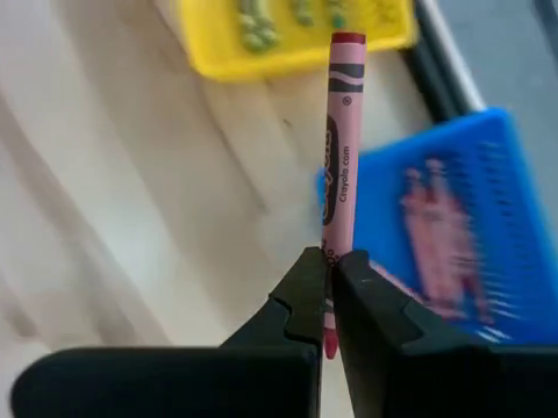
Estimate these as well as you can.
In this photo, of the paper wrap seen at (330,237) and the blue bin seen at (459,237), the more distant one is the blue bin.
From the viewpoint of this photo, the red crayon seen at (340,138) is 0.093 m away.
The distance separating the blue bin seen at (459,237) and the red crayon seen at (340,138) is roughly 0.185 m.
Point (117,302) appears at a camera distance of 0.221 m.
